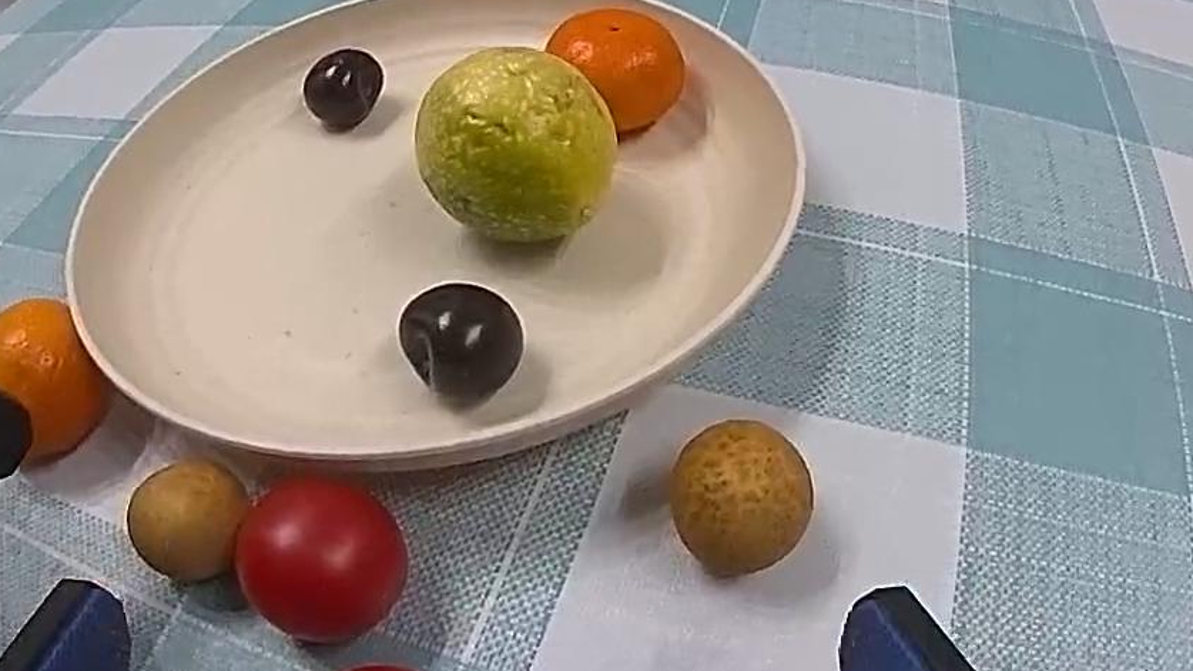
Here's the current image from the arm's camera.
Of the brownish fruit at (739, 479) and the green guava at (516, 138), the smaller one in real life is the brownish fruit.
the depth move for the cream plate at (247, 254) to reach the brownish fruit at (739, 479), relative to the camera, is closer
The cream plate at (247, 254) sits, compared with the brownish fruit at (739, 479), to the left in the photo.
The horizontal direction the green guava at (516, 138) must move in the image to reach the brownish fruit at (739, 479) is right.
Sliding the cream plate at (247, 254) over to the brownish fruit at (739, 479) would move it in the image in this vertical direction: down.
